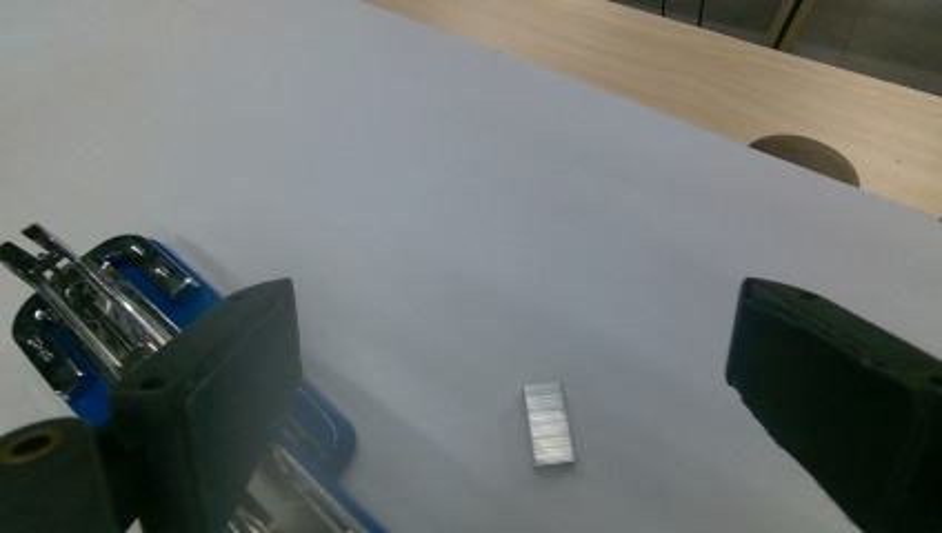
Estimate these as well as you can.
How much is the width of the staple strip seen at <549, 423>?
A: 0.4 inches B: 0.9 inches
A
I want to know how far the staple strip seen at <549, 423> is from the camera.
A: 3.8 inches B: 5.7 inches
B
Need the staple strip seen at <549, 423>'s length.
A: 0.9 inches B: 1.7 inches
A
